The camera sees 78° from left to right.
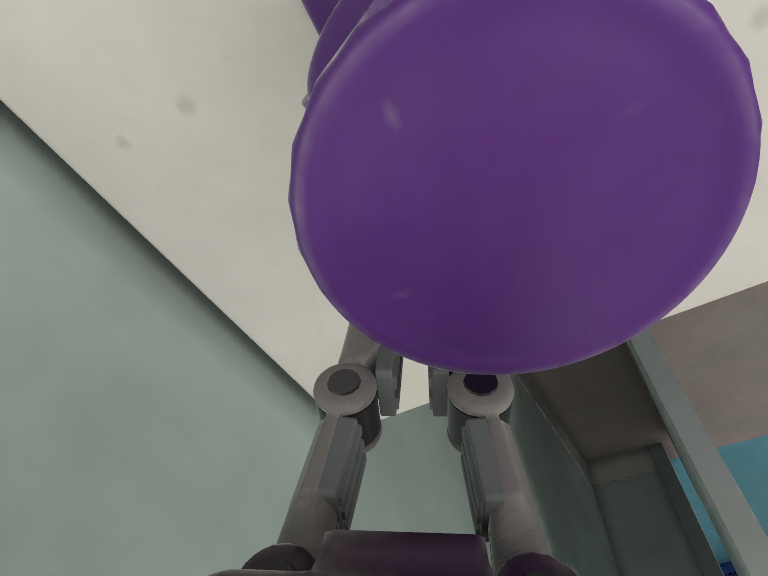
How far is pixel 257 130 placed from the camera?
0.348 m

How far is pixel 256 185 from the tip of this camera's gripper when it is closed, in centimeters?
29.2

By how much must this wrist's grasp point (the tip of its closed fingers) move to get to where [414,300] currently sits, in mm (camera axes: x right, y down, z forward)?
(-4, -8, -52)

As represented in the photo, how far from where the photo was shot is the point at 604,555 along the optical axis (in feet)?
5.089

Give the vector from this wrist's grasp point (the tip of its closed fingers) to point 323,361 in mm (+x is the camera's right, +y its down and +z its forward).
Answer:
(-71, 66, 369)

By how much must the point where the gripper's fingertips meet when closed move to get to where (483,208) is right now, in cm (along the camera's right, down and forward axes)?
(0.4, -2.0, -6.1)

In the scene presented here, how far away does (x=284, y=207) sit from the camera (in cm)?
38.5

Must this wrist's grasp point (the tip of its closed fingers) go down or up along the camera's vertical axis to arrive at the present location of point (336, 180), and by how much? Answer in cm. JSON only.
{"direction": "up", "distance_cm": 2.3}

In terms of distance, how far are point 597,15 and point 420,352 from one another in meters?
0.048

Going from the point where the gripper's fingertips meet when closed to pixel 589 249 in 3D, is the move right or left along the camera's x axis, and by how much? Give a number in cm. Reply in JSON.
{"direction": "right", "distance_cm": 1.8}

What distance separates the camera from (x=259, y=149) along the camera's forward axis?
14.04 inches

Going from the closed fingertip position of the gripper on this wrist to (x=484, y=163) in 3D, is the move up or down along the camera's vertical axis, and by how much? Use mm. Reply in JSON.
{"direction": "up", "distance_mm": 24}

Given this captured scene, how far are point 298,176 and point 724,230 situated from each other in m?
0.052

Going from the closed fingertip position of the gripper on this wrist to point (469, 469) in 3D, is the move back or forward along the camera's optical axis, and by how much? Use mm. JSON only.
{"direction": "back", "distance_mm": 37}

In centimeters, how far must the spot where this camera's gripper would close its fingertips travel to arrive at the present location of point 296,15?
26.7

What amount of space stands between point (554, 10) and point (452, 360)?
48mm

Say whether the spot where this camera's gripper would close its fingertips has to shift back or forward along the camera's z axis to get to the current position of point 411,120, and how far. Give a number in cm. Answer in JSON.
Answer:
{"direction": "back", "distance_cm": 6.7}

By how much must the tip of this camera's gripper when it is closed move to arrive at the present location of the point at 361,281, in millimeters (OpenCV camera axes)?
(-11, -11, -53)

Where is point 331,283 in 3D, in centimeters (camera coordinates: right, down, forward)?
(-0.7, -0.1, 6.6)

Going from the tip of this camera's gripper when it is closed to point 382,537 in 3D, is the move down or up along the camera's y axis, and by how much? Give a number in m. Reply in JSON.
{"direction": "down", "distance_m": 0.023}
